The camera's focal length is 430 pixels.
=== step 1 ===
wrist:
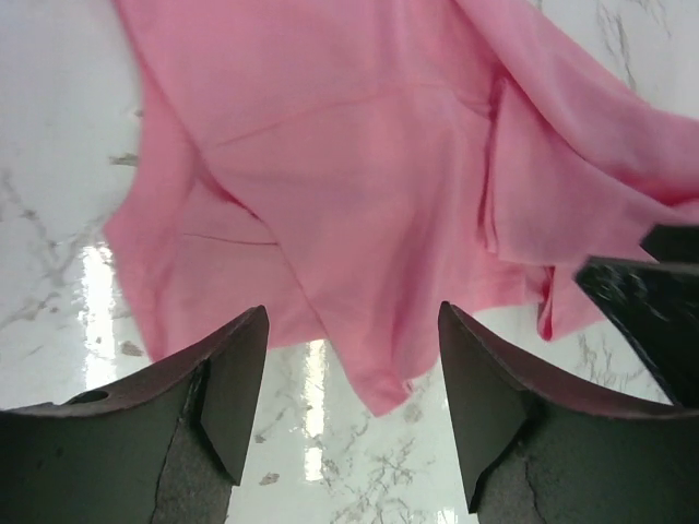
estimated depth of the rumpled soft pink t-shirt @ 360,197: 25 cm
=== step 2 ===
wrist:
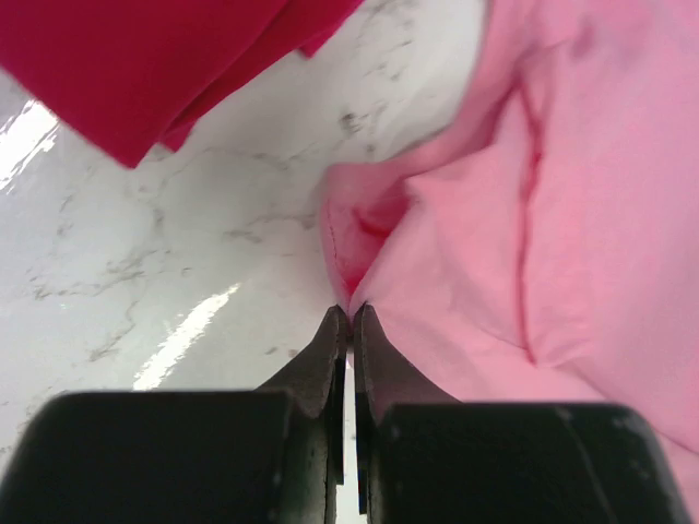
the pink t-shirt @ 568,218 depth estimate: 26 cm
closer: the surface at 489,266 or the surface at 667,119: the surface at 489,266
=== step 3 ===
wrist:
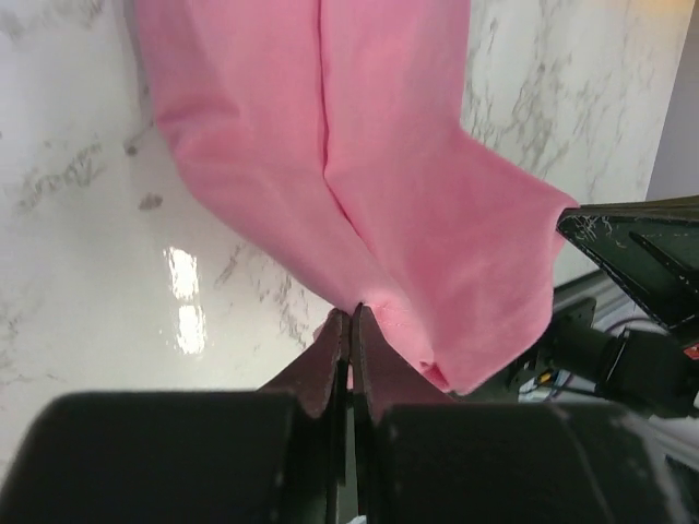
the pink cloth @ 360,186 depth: 26 cm
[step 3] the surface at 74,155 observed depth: 17 cm
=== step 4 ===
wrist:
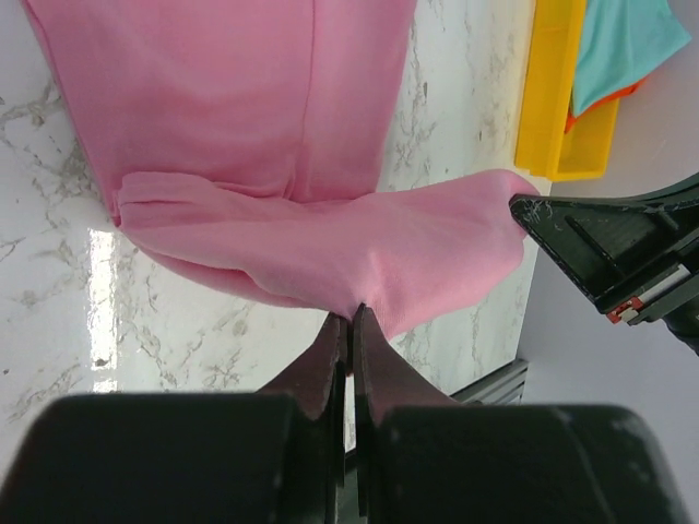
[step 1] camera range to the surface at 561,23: 29 cm
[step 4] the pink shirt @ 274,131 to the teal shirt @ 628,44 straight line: 60 cm
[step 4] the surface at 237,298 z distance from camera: 31 cm
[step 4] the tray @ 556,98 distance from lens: 54 cm
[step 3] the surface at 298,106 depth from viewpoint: 23 cm
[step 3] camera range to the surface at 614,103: 48 cm
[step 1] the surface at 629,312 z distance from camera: 16 cm
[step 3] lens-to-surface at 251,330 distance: 25 cm
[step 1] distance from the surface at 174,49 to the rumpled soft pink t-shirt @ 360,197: 12 cm
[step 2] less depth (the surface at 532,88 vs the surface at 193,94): the surface at 193,94
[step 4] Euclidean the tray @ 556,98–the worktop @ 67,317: 57 cm
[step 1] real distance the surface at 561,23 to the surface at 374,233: 20 cm
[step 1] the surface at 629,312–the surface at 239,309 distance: 18 cm
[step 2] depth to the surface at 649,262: 31 cm
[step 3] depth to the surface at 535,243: 23 cm
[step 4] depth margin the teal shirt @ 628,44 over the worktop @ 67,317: 39 cm
